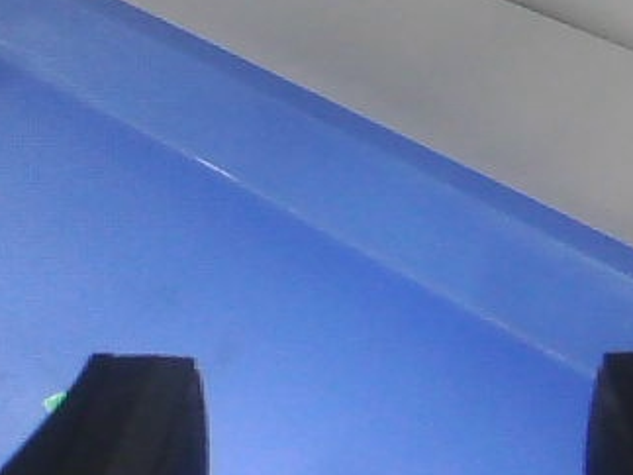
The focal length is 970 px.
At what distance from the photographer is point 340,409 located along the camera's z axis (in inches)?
9.48

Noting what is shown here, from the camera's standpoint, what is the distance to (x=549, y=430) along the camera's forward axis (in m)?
0.242

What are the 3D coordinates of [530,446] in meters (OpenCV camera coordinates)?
(0.052, 0.051, 0.238)

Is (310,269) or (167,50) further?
(167,50)

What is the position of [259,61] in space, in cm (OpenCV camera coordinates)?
(-2.2, -6.8, 37.3)

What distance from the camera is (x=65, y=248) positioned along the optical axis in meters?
0.275

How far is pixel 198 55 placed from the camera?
0.309 metres

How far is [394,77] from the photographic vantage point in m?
0.377

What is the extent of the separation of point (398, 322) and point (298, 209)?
0.052 metres

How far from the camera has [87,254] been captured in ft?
0.899

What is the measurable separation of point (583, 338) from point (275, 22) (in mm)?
205

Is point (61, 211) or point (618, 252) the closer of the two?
point (618, 252)

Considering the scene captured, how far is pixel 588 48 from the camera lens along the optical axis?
417 mm

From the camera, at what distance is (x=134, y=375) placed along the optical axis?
11.1 cm

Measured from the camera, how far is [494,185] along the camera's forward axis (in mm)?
271

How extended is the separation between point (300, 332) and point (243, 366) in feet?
0.062

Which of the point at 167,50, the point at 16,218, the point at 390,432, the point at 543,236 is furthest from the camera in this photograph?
the point at 167,50

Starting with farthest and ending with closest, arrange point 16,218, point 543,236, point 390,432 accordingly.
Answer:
point 16,218
point 543,236
point 390,432

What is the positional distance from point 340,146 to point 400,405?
0.081 m

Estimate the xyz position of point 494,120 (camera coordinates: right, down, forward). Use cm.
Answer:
(6.7, -4.4, 36.0)

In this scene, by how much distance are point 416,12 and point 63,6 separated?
16.1 cm

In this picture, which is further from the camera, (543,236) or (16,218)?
(16,218)

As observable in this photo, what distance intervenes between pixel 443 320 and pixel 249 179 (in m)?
0.078
